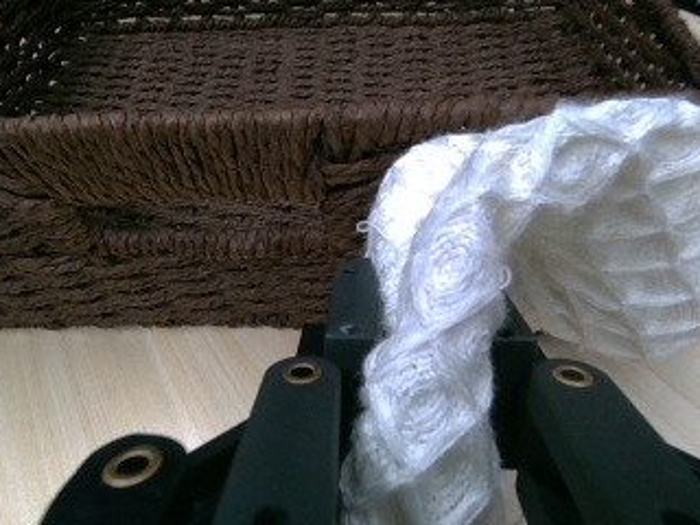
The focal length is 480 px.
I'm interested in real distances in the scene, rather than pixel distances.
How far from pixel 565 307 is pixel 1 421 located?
22.9 cm

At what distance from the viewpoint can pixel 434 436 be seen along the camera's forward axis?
0.213 ft

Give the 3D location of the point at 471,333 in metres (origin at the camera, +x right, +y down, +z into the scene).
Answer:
(0.018, 0.010, 0.068)

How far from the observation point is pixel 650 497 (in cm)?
4.8

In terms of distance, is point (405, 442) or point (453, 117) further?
point (453, 117)

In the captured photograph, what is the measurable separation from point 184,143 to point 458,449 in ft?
0.31

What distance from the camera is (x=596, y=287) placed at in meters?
0.10

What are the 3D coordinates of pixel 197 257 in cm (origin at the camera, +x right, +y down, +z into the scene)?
(-5.5, -0.2, 17.2)

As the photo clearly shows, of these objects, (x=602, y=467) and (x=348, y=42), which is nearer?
(x=602, y=467)

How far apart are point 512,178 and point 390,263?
0.03 meters

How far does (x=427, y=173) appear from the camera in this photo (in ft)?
0.28

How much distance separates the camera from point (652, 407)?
0.602 feet

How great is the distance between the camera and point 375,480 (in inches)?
2.59

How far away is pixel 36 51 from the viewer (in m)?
0.33

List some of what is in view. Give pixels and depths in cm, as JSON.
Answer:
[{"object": "white cloth", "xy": [600, 230], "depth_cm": 8.6}]

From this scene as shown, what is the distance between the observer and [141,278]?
7.37 inches

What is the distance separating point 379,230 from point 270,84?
0.861 feet

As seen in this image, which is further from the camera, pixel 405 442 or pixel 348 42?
pixel 348 42
